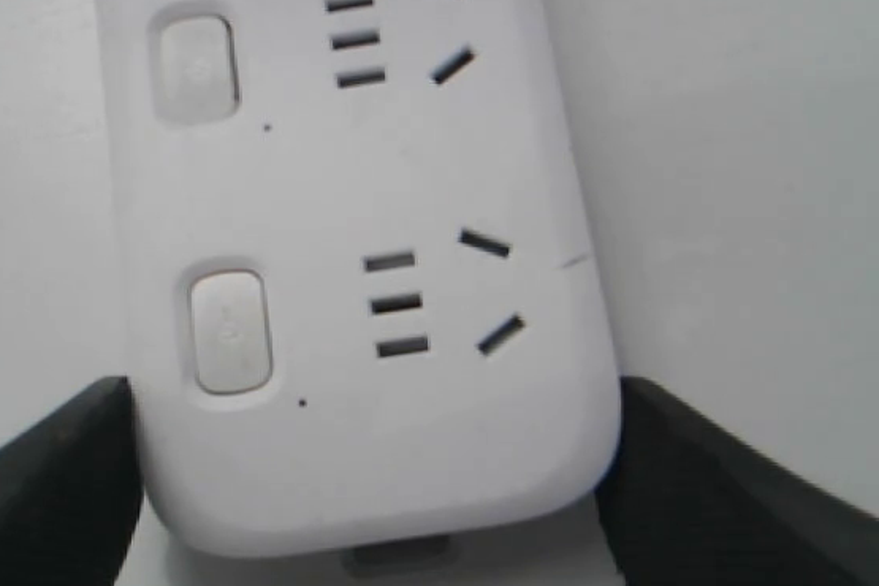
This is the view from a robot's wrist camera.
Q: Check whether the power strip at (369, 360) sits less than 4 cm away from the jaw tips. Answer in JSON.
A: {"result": true}
